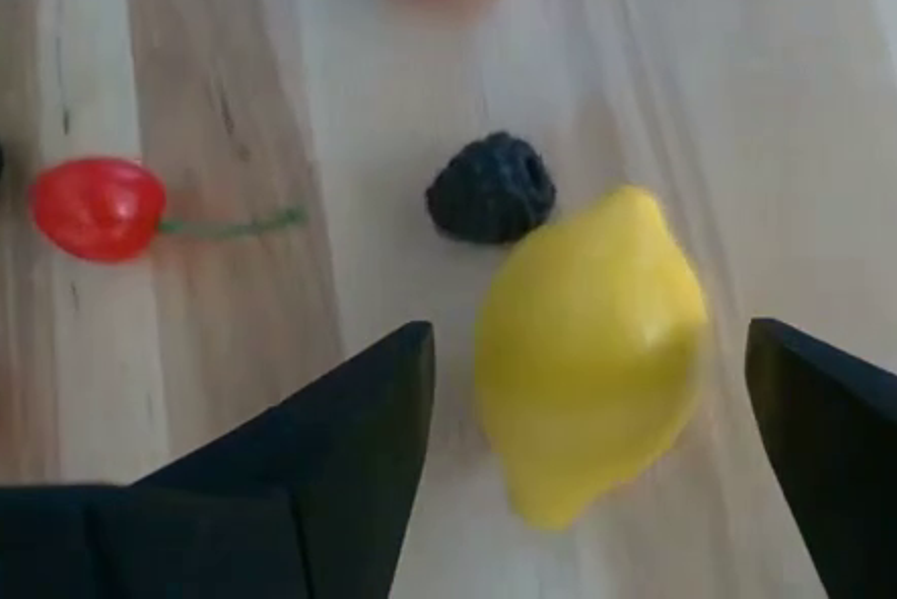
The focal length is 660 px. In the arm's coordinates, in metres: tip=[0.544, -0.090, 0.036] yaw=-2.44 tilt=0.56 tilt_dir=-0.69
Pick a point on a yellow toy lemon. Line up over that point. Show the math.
Yellow toy lemon: pixel (589, 350)
Going straight down, the gripper lands at: (599, 345)
Gap right in the image: about -0.001 m
Gap up in the image: about 0.000 m
Image right, in the arm's axes = (cos(yaw), sin(yaw)) = (cos(-2.44), sin(-2.44)) = (-0.764, -0.645)
Image up, in the arm's axes = (-sin(yaw), cos(yaw)) = (0.645, -0.764)
Move = gap right * image right + gap up * image up = -0.001 * (-0.764, -0.645) + 0.000 * (0.645, -0.764) = (0.001, 0.001) m
Goal = tip + move = (0.544, -0.090) + (0.001, 0.001) = (0.545, -0.089) m
Length of the move = sqrt(0.001^2 + 0.001^2) = 0.001 m
Lined up already (within 0.02 m)? 0.001 < 0.02, so yes
